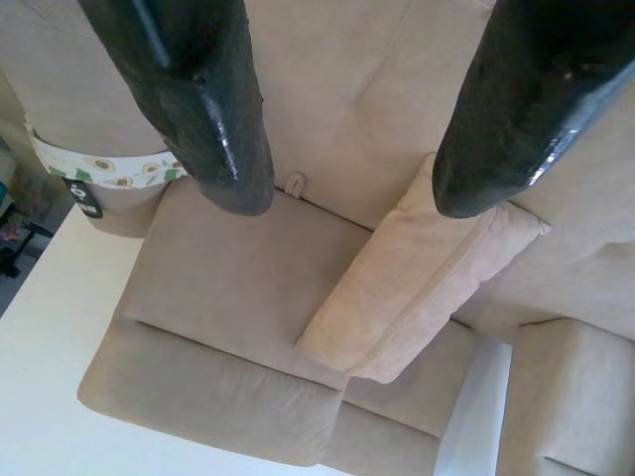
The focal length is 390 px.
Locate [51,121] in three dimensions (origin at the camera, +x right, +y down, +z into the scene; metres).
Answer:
(-0.440, -0.204, 0.654)

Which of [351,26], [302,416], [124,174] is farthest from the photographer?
[302,416]

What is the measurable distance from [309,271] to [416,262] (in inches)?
11.52

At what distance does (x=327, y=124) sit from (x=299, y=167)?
152mm

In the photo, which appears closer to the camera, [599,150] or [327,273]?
[599,150]

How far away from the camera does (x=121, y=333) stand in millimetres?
903

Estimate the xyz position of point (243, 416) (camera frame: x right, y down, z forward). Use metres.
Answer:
(-0.177, 0.402, 0.937)

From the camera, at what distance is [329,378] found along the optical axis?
1002 millimetres

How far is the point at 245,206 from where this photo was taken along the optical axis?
9.4cm

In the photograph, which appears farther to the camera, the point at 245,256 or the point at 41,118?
the point at 245,256

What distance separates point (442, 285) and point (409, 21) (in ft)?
1.567

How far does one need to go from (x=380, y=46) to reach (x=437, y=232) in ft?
1.127

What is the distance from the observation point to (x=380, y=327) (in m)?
0.869

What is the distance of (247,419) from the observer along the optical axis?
939mm

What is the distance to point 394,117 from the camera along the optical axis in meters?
0.689

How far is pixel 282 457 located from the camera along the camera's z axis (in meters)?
0.963

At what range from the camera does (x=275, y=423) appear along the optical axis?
0.953 m

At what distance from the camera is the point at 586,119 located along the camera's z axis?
0.064 meters

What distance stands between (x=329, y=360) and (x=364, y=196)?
0.386 m

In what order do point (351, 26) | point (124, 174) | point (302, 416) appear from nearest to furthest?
point (351, 26) → point (124, 174) → point (302, 416)

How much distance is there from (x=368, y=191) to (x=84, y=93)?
555 millimetres

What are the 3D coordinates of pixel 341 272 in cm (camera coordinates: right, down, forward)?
(5.7, 6.6, 100.1)

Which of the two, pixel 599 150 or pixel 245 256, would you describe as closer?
pixel 599 150
